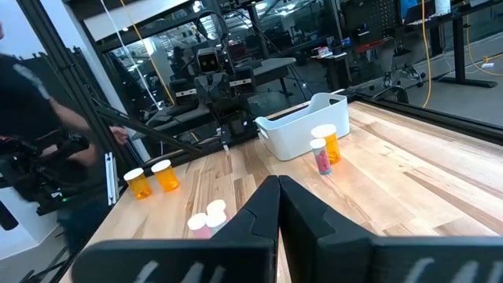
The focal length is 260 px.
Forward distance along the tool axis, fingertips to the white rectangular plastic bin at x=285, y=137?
0.397 m

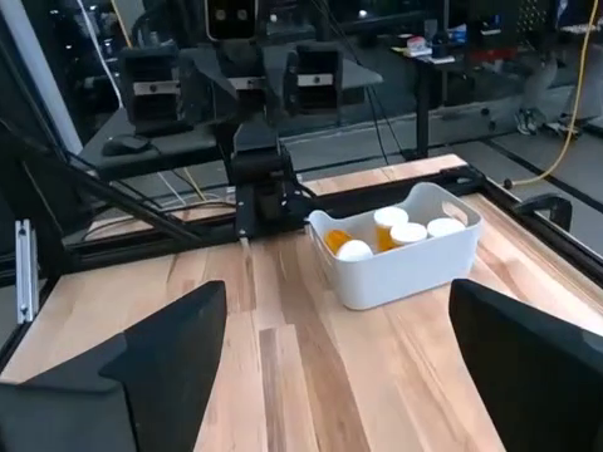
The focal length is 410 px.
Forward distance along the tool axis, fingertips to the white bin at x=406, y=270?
0.333 m

